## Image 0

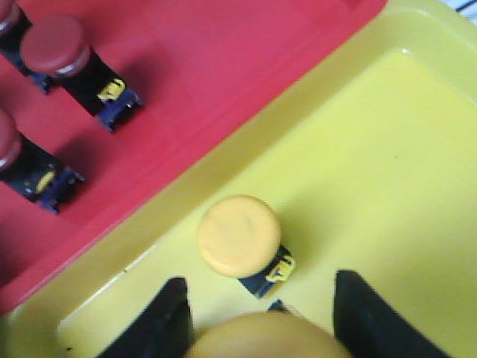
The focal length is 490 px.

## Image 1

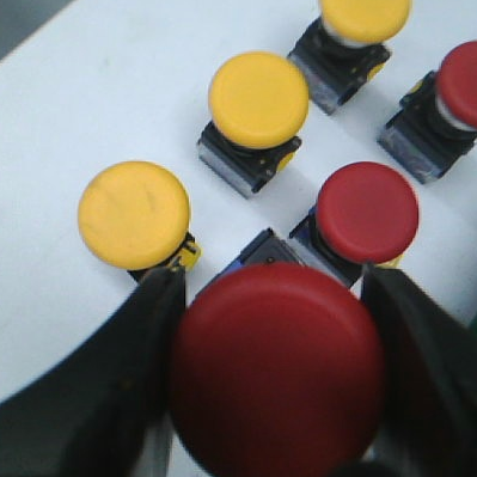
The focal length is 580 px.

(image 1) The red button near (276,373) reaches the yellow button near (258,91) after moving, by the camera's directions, 0.2in to the left, 2.5in up and 4.7in forward.
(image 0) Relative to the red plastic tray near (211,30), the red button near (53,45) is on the left in the image.
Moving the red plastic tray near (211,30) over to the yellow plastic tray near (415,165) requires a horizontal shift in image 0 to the right.
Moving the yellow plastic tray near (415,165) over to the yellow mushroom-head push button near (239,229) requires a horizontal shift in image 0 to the left.
